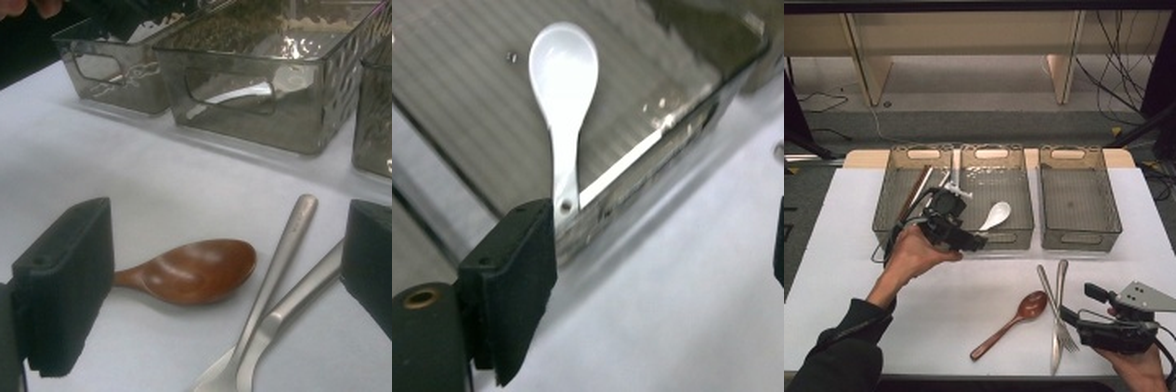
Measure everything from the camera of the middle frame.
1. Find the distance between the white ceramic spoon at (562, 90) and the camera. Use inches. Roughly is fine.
About 9 inches
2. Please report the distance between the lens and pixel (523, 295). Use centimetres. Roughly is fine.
About 8 centimetres
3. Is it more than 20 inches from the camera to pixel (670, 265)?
No
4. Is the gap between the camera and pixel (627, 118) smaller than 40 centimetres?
Yes
